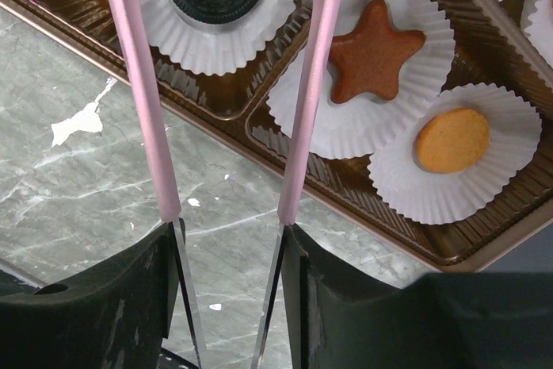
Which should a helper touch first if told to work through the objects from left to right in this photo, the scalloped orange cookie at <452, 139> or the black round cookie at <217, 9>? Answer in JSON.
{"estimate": "the black round cookie"}
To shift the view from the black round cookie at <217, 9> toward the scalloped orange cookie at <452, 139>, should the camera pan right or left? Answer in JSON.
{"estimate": "right"}
